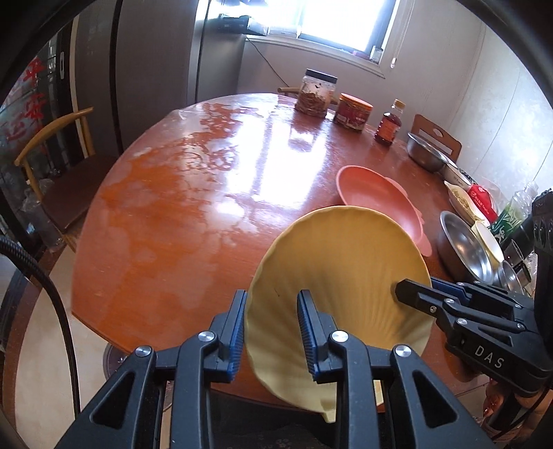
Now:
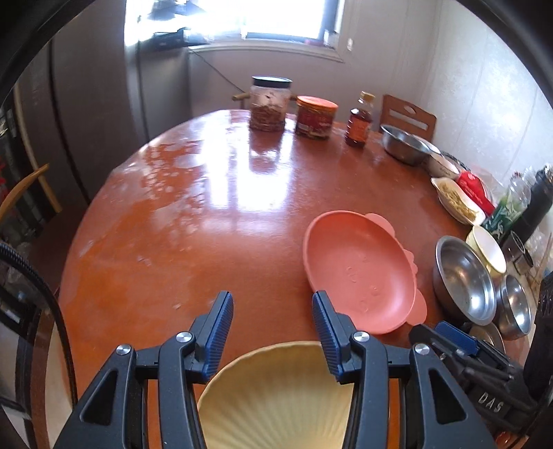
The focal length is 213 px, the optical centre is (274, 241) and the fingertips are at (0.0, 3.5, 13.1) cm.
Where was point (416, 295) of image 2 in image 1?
[423, 236]
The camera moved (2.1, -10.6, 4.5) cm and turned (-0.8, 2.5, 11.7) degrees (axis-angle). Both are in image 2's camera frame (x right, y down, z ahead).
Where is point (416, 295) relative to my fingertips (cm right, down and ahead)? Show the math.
Same point in image 1: (423, 236)
Lens distortion: too large to triangulate
Depth by eye ≈ 19.1 cm
Right of the camera ≈ 15.8 cm
Down from the camera ≈ 6.0 cm
Offset = (right, down, depth) − fingertips = (15.8, 6.0, 19.1) − (0.0, 3.5, 13.1) = (15.8, 2.5, 6.0) cm
Is that point where the fingertips would close? no
